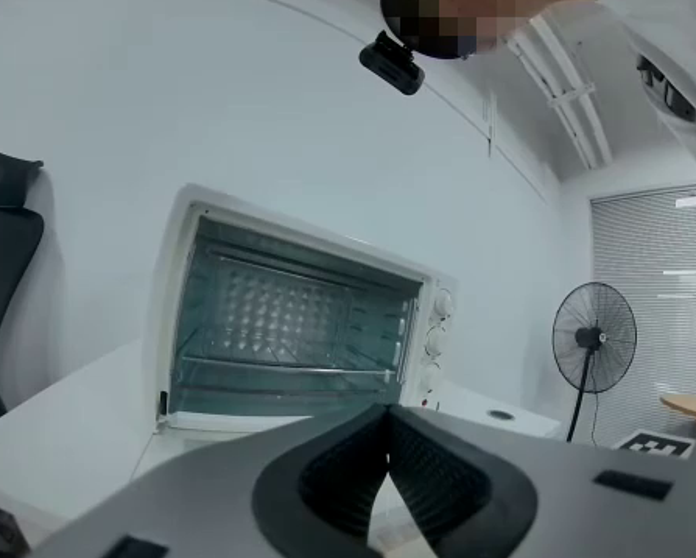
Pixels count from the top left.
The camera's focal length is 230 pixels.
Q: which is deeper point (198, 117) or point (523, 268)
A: Point (523, 268).
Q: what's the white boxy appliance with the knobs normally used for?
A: baking or toasting food
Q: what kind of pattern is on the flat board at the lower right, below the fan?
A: black and white squares
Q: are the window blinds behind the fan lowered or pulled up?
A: lowered
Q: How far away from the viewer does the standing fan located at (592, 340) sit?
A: 103.5 cm.
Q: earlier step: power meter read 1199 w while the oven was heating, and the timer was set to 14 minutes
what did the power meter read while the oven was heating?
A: 1199 w
